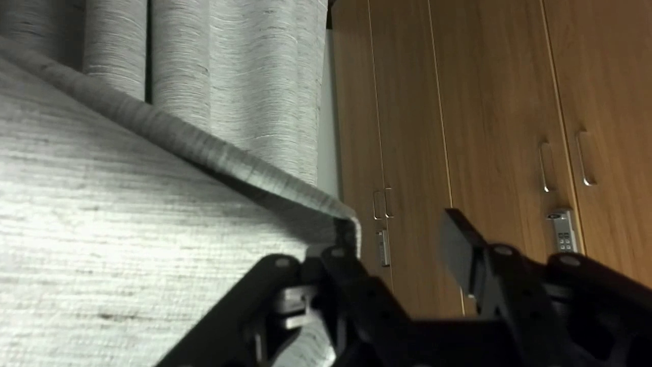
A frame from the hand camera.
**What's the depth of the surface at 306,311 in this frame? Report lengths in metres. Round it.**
0.12

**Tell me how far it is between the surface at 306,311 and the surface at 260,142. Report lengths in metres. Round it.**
0.32

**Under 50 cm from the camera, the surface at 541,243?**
no

